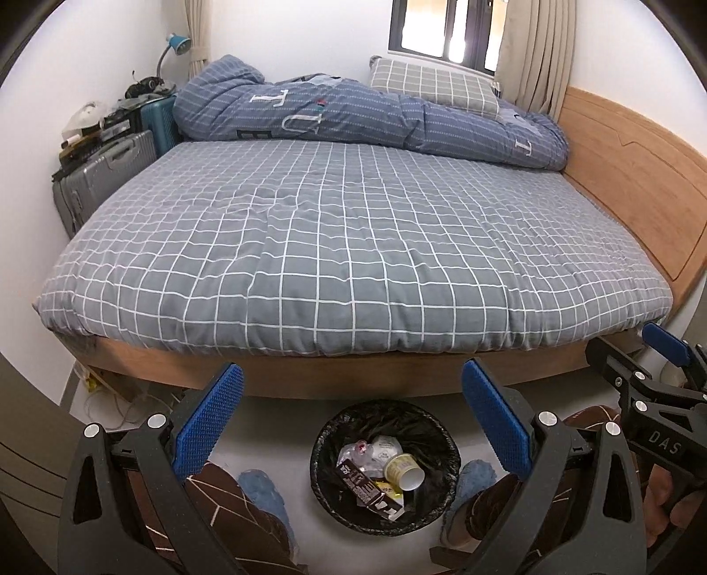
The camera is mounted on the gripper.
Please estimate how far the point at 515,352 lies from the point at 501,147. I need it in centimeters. Estimated: 95.8 cm.
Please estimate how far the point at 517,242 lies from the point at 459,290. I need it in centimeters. Estimated: 28.1 cm.
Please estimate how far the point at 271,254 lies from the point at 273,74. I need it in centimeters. Estimated: 128.7 cm.
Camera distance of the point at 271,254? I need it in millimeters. Maybe 392 mm.
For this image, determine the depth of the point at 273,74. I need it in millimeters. Somewhere near 1042 mm.
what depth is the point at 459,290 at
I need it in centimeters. The point at 459,290 sits about 37.4 cm away.
